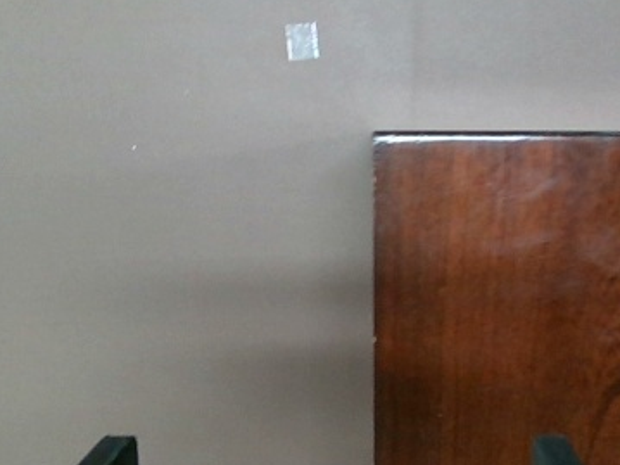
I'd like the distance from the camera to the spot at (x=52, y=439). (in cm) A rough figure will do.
~62 cm.
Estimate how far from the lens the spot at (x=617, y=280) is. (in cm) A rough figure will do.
~35 cm.
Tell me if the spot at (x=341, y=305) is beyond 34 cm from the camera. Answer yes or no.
Yes.
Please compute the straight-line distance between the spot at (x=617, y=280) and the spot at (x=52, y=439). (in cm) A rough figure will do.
~50 cm.
